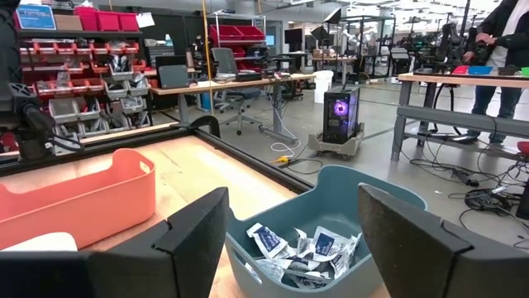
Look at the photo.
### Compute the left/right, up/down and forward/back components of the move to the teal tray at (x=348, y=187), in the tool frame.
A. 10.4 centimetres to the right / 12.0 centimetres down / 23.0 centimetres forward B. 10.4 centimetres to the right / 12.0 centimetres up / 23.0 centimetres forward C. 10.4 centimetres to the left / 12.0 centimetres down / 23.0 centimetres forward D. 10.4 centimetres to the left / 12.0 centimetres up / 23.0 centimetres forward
A. 10.4 centimetres to the right / 12.0 centimetres down / 23.0 centimetres forward

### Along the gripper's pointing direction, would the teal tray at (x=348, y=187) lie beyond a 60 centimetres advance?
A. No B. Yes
A. No

